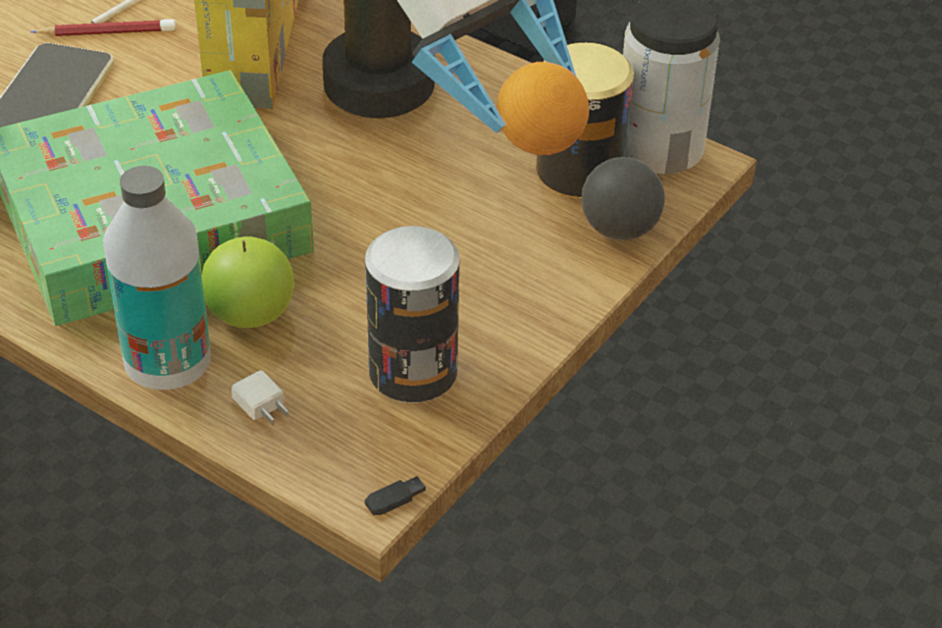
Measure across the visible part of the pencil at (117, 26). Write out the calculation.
True size ≈ 13.1 cm
Edge pixels: (29, 31), (174, 24)
Size in the image = √((174 - 29)² + (31 - 24)²) = 145 px
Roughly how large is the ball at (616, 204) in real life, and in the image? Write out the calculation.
True size ≈ 6.5 cm
Edge pixels: (593, 227), (652, 169)
Size in the image = √((652 - 593)² + (227 - 169)²) = 83 px
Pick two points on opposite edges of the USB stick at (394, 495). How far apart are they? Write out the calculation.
True size ≈ 4.3 cm
Edge pixels: (367, 508), (422, 482)
Size in the image = √((422 - 367)² + (508 - 482)²) = 61 px
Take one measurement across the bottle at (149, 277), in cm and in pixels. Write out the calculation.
True size ≈ 6.4 cm
Edge pixels: (110, 285), (200, 269)
Size in the image = √((200 - 110)² + (285 - 269)²) = 91 px
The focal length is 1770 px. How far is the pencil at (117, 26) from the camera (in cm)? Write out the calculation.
Depth = focal length × true size / size in the image = 1770 × 13.1 / 145 = 159.9 cm
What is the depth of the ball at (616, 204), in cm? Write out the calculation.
Depth = focal length × true size / size in the image = 1770 × 6.5 / 83 = 138.6 cm
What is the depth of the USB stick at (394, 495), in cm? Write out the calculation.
Depth = focal length × true size / size in the image = 1770 × 4.3 / 61 = 124.8 cm
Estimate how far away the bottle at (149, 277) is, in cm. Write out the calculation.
Depth = focal length × true size / size in the image = 1770 × 6.4 / 91 = 124.5 cm
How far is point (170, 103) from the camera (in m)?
1.465
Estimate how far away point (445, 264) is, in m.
1.230
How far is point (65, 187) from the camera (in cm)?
138.6
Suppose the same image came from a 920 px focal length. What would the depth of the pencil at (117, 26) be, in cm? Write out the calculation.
Depth = focal length × true size / size in the image = 920 × 13.1 / 145 = 83.1 cm
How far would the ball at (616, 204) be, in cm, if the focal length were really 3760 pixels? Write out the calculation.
Depth = focal length × true size / size in the image = 3760 × 6.5 / 83 = 294.5 cm
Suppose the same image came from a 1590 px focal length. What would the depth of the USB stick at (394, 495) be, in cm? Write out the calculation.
Depth = focal length × true size / size in the image = 1590 × 4.3 / 61 = 112.1 cm
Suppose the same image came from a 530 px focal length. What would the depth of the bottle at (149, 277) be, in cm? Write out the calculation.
Depth = focal length × true size / size in the image = 530 × 6.4 / 91 = 37.3 cm
